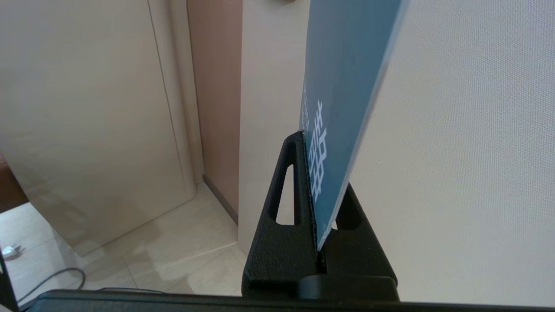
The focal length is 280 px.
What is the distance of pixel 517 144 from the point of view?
0.797ft

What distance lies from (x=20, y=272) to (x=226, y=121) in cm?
81.9

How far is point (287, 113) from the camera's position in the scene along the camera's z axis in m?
0.474

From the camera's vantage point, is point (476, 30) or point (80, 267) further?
point (80, 267)

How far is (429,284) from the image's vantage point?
0.397 meters

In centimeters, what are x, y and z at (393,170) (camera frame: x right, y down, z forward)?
(14.9, 1.7, 35.8)

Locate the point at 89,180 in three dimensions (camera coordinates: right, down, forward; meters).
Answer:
(-0.533, 0.067, 0.786)

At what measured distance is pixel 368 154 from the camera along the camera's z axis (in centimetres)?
37.8

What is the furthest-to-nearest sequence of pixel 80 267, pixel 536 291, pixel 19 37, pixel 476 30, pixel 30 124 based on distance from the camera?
1. pixel 80 267
2. pixel 30 124
3. pixel 19 37
4. pixel 536 291
5. pixel 476 30

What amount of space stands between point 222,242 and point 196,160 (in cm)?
32.4

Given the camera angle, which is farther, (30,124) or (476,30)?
(30,124)

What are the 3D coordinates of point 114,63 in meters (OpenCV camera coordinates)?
(-0.386, -0.222, 0.658)

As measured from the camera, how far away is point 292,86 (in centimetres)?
43.4

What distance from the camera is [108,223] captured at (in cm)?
92.5

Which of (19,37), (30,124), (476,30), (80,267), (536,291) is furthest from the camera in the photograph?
(80,267)

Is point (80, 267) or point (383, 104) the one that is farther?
point (80, 267)

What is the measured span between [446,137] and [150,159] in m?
0.844

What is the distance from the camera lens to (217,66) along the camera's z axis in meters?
0.723

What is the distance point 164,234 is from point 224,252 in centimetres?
23.1

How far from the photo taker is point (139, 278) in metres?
0.914

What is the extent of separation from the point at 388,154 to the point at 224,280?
2.571ft

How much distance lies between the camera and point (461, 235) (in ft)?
1.060

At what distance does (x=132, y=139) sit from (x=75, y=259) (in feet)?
1.595
